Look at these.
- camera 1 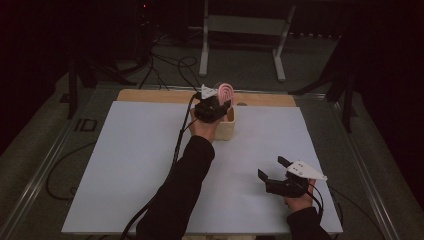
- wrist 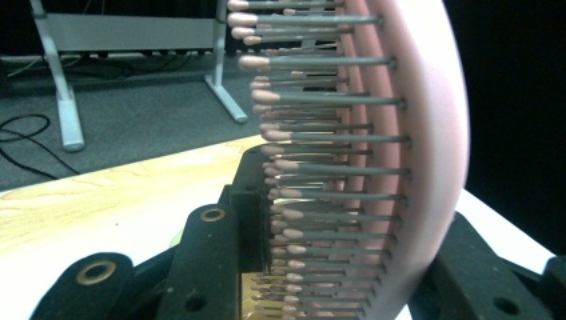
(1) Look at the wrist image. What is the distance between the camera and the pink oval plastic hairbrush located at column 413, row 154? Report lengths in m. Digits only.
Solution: 0.05
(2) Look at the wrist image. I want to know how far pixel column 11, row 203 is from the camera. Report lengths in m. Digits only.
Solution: 0.27
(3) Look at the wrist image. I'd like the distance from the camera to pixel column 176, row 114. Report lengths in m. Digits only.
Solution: 1.47
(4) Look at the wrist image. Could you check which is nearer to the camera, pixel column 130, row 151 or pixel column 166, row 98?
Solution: pixel column 130, row 151
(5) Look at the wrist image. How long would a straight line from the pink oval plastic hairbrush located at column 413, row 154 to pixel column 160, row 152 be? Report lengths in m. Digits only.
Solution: 1.31
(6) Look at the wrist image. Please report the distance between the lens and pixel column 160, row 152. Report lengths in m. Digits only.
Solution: 1.24
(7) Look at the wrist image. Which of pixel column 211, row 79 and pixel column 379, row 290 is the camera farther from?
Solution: pixel column 211, row 79
